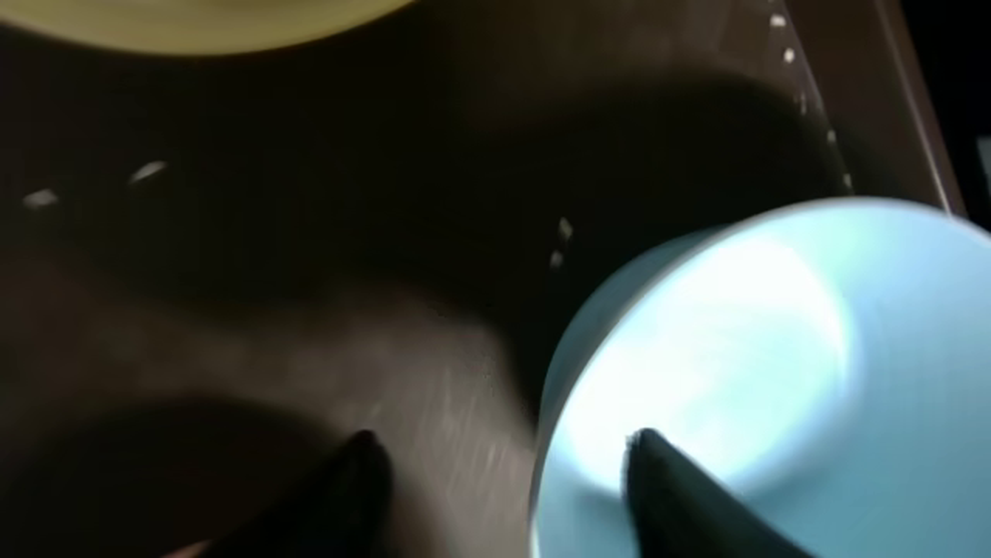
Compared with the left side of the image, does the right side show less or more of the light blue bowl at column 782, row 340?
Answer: more
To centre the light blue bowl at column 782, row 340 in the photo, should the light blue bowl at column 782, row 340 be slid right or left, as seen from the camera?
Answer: left
